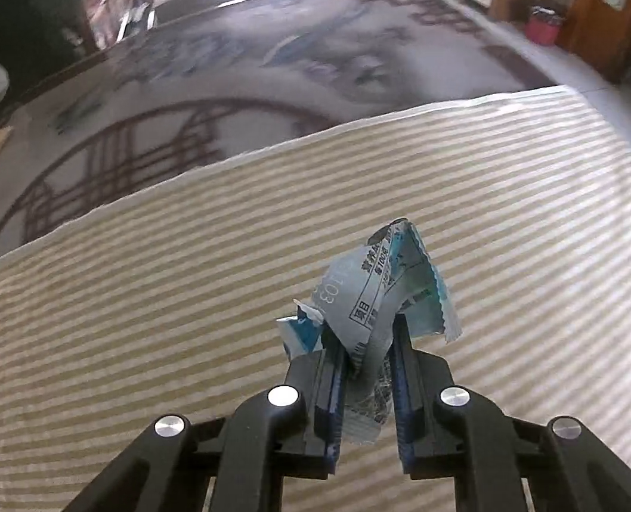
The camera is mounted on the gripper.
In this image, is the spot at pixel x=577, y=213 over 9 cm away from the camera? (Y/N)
Y
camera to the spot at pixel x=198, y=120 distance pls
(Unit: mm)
295 mm
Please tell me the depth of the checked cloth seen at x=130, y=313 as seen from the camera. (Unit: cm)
20.6 cm
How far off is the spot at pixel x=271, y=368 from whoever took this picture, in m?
0.185 m
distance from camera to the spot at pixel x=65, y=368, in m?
0.190 m
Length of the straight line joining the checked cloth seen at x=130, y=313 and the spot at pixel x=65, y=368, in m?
0.064 m
